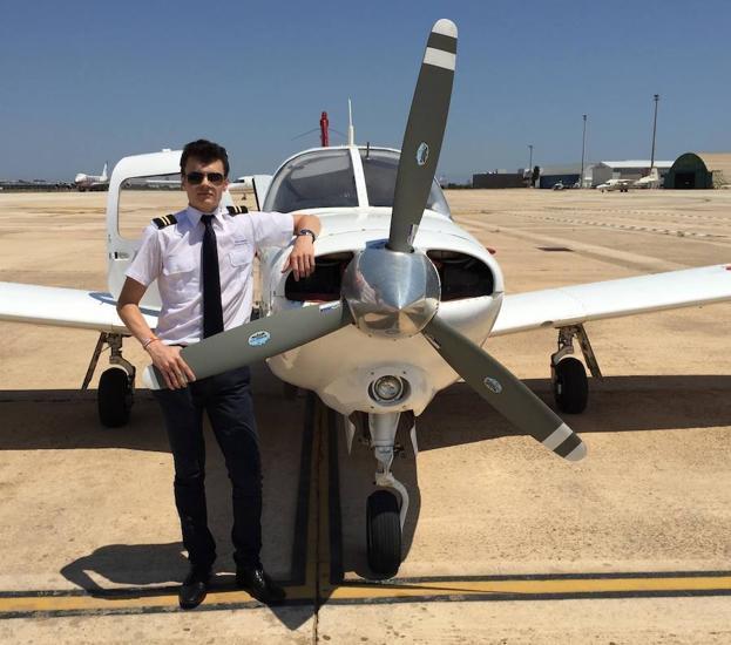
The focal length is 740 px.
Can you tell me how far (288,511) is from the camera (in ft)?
15.0

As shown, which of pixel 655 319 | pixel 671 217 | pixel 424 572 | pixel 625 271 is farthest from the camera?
pixel 671 217

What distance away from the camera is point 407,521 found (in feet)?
14.6

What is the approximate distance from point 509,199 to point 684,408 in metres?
65.3

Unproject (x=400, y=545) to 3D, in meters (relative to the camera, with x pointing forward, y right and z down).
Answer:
(3.88, 0.18, 1.17)

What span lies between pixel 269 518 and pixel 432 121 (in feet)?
8.31

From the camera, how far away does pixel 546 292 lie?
645 cm

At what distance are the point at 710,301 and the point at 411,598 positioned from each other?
407 cm

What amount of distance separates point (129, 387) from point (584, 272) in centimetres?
1149

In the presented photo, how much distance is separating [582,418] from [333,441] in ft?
7.27

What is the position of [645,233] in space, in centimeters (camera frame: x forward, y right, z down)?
(2536, 962, -304)

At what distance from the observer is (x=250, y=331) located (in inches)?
129

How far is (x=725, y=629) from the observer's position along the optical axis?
133 inches

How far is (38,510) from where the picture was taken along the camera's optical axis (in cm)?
462

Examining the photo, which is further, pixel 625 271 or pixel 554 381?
pixel 625 271

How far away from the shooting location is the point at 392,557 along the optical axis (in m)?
3.81

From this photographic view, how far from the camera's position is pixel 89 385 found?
294 inches

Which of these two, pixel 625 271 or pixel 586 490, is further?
pixel 625 271

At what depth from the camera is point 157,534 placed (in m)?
4.32

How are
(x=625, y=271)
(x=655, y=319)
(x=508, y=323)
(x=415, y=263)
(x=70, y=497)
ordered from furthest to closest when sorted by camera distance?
(x=625, y=271)
(x=655, y=319)
(x=508, y=323)
(x=70, y=497)
(x=415, y=263)

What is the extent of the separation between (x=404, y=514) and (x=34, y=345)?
21.7 ft

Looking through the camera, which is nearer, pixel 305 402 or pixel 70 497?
pixel 70 497

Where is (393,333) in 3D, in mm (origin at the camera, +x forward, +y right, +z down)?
(3242, 124, 49)
